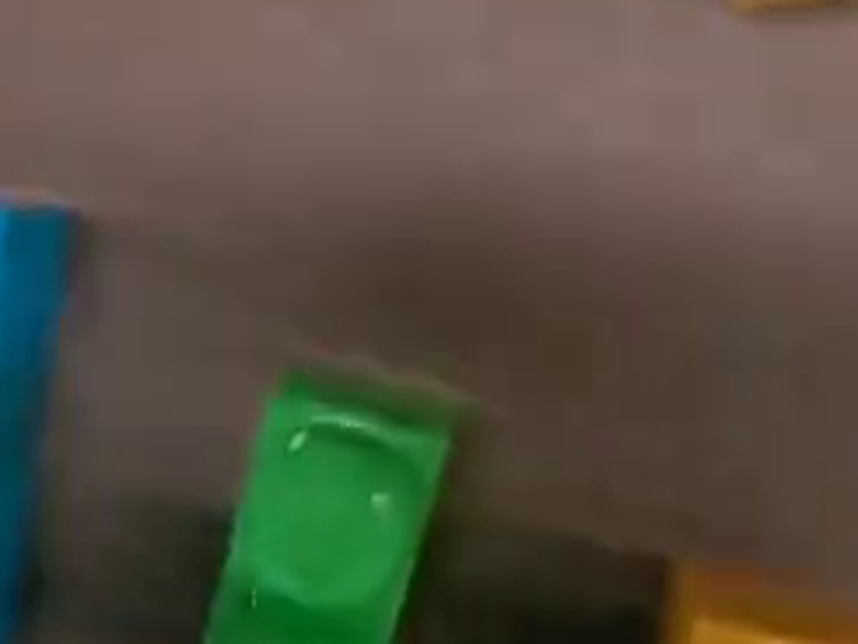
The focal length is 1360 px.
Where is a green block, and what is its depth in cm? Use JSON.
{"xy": [313, 589], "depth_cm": 20.8}
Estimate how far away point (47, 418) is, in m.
0.271
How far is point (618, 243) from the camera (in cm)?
25.4
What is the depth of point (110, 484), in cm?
27.0
